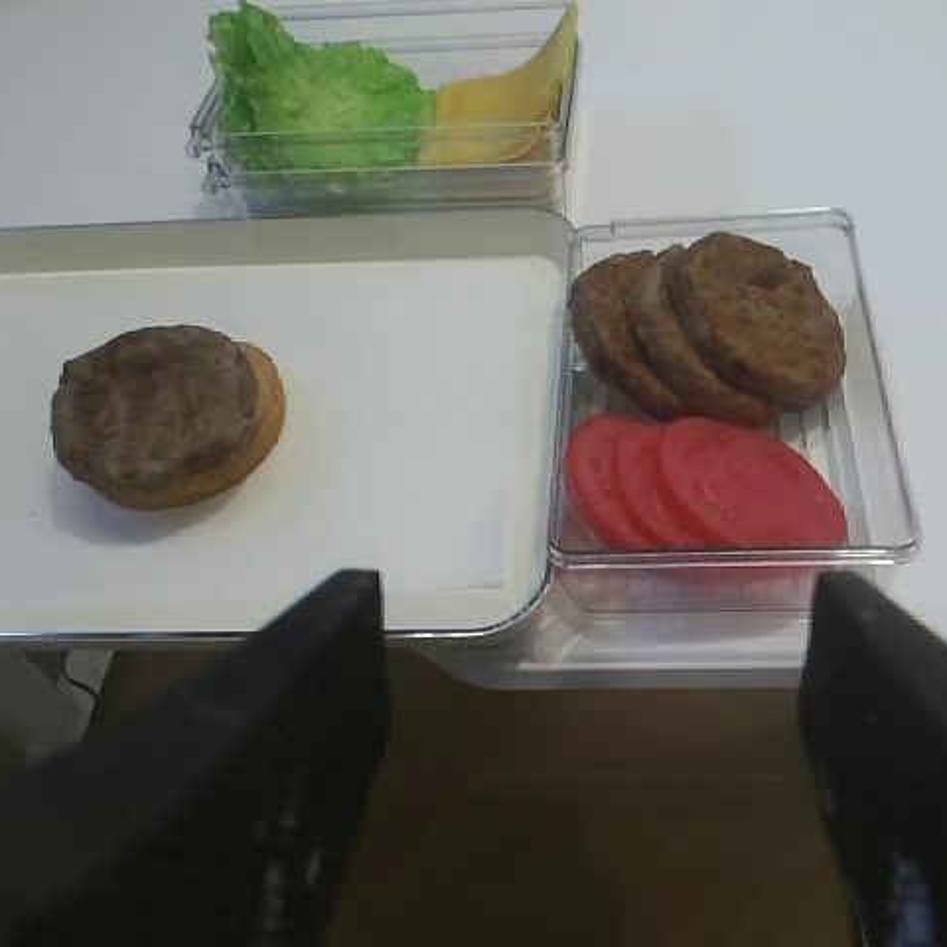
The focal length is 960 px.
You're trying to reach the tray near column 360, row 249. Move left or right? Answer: Left
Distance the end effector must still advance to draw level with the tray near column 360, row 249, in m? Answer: About 0.427 meters
